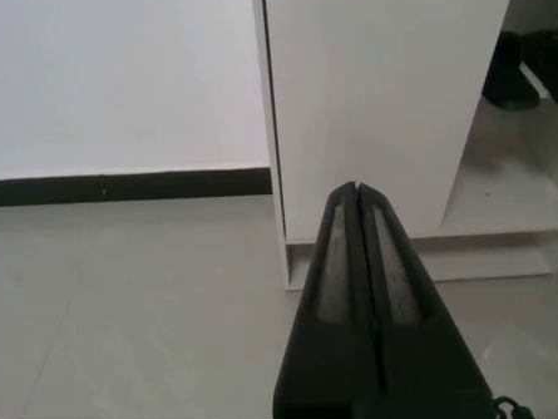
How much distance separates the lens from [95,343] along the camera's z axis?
668 mm

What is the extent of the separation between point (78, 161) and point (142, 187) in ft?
0.394

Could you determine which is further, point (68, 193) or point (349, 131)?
point (68, 193)

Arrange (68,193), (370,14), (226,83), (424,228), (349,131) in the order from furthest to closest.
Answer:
(68,193) > (226,83) > (424,228) > (349,131) > (370,14)

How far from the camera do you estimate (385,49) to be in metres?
0.396

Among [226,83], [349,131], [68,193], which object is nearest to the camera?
[349,131]

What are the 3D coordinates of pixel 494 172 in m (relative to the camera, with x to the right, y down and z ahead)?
(0.376, -0.065, 0.682)

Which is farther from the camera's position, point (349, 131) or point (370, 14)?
point (349, 131)

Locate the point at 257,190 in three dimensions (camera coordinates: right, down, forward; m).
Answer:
(-0.041, -0.039, 0.849)

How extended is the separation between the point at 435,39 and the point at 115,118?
568mm

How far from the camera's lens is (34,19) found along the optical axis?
648mm

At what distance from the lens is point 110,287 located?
736 mm

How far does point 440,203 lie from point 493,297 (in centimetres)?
23.5

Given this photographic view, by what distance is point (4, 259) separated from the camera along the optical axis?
0.802m

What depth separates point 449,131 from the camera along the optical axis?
46.3 centimetres

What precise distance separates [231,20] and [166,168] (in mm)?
314

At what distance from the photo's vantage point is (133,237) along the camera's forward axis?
80.7cm

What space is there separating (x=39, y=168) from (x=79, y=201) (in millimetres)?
91

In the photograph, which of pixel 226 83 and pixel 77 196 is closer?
pixel 226 83

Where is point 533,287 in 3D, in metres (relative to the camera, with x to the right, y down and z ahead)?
(0.436, 0.134, 0.660)

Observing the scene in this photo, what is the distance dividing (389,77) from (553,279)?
0.512 m

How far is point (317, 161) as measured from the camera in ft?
1.599

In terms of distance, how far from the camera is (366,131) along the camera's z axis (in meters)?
0.461
